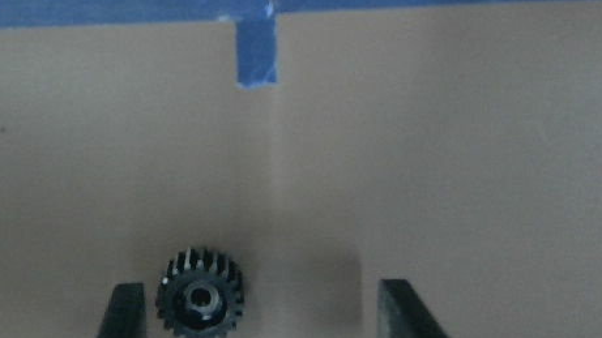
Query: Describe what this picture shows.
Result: A small dark toothed gear lies on a plain brownish surface with blue tape along the top, and the dark tips of a gripper show at the bottom edge.
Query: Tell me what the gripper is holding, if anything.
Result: The gripper doesn't appear to be holding anything.
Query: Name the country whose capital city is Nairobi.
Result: Kenya
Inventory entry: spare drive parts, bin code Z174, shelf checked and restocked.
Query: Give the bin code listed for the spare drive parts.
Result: Z174
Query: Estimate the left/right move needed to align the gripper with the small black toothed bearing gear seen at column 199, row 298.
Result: To line the gripper up with the small black toothed bearing gear seen at column 199, row 298, it needs to move 0.6 inches to the left.
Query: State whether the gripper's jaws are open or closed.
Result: The jaws are open, with a wide gap between them.
